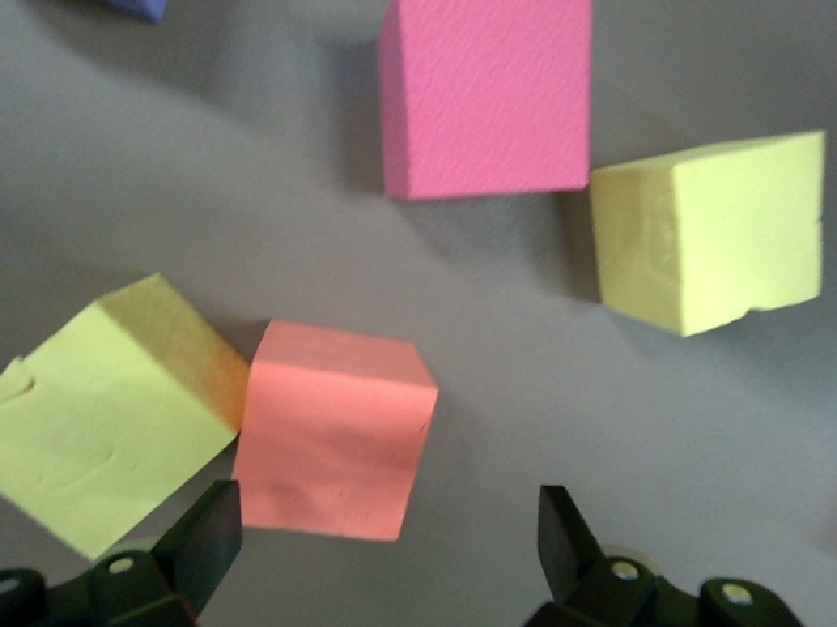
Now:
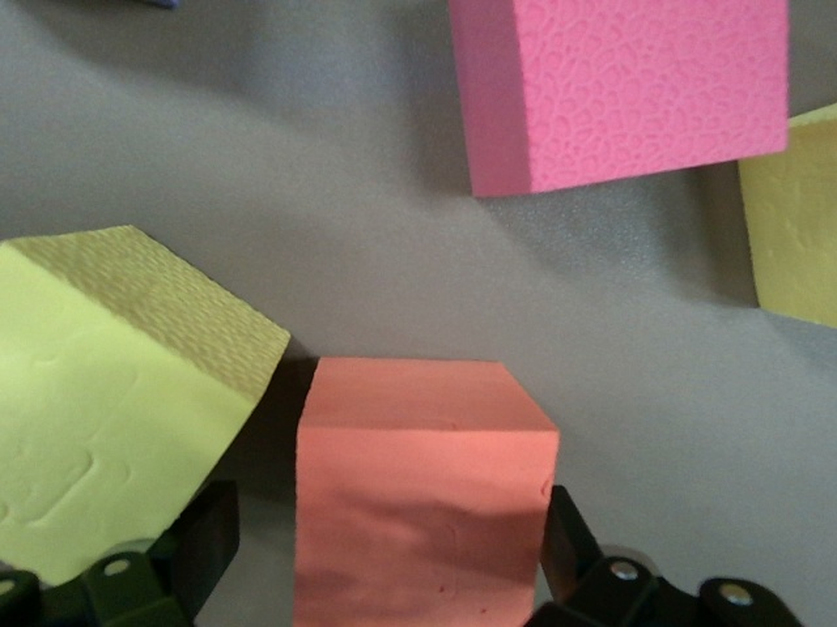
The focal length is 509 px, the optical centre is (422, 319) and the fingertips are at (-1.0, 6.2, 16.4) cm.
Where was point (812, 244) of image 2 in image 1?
[629, 258]
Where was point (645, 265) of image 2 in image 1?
[516, 263]
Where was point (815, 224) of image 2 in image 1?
[630, 243]
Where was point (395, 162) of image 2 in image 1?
[326, 163]
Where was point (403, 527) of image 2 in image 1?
[319, 445]
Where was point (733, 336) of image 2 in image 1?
[580, 324]
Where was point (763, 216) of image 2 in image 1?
[603, 234]
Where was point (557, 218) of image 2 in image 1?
[450, 220]
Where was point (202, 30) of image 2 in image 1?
[179, 42]
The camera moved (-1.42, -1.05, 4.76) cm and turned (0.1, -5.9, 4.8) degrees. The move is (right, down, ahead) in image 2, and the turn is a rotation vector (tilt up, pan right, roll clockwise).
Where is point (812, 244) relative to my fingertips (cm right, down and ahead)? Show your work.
Same point in image 1: (629, 258)
Lens distortion: small
Corrected for the turn = (629, 258) rotated by (-0.1, 5.9, -4.8) degrees = (687, 236)
Disparity in x = 687 − 812 = -125 px
Pixels from centre = 687 − 422 = 265 px
Depth = (focal length × move right − pixels from centre × move ahead) ÷ disparity = (509 × (-1.42) − 265 × 4.76) ÷ (-125) = (-722.78 − 1261.4) ÷ (-125) = -1984.18 ÷ (-125) = 15.9 cm
Right of the camera ≈ 12.4 cm
Down from the camera ≈ -2.3 cm
Offset = (right, down, depth) − fingertips = (12.4, -2.3, 15.9) − (-1.0, 6.2, 16.4) = (13.4, -8.5, -0.5) cm
Would the fingertips close on that exact spot? no
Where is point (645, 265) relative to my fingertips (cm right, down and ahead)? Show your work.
Same point in image 1: (516, 263)
Lens distortion: small
Corrected for the turn = (516, 263) rotated by (-0.1, 5.9, -4.8) degrees = (566, 252)
Disparity in x = 566 − 645 = -79 px
Pixels from centre = 566 − 422 = 144 px
Depth = (focal length × move right − pixels from centre × move ahead) ÷ disparity = (509 × (-1.42) − 144 × 4.76) ÷ (-79) = (-722.78 − 685.44) ÷ (-79) = -1408.22 ÷ (-79) = 17.8 cm
Right of the camera = (x − centre x) × depth ÷ focal length = (645 − 422) × 17.8 ÷ 509 = 7.8 cm
Down from the camera = (y − centre y) × depth ÷ focal length = (265 − 319) × 17.8 ÷ 509 = -1.9 cm
Offset = (right, down, depth) − fingertips = (7.8, -1.9, 17.8) − (-1.0, 6.2, 16.4) = (8.8, -8.1, 1.4) cm
Would the fingertips close on that exact spot? no
